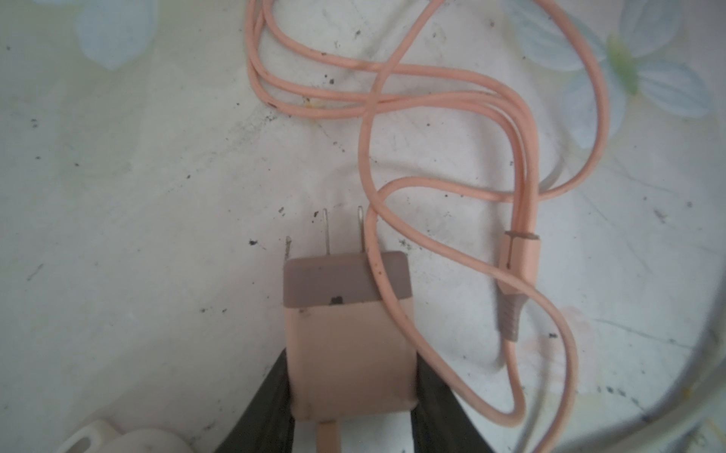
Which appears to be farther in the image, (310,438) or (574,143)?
(574,143)

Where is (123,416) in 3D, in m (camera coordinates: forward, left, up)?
(0.093, 0.084, -0.068)

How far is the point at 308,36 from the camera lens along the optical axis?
120 millimetres

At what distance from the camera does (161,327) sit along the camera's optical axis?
9.8 cm

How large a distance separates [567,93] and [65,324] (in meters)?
0.237

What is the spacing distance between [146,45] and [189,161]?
0.055 metres

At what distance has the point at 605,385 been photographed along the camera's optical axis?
0.353 ft

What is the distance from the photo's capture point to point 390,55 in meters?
0.121

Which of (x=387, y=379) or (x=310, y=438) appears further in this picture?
(x=310, y=438)

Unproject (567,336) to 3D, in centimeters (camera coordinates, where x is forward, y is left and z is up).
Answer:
(10.5, -8.8, -4.6)

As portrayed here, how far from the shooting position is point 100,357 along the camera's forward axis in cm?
9.5

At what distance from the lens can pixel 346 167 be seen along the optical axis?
0.368ft

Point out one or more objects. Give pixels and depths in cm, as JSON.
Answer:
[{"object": "metal prongs", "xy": [326, 231], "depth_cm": 10.8}, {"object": "pink charger plug", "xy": [346, 313], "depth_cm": 7.7}]

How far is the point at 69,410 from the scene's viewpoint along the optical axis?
0.092 m

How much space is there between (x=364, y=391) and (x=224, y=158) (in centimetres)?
9.9

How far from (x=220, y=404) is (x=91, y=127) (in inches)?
4.66

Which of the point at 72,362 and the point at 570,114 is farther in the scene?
the point at 570,114

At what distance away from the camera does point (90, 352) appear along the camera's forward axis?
9.5 centimetres
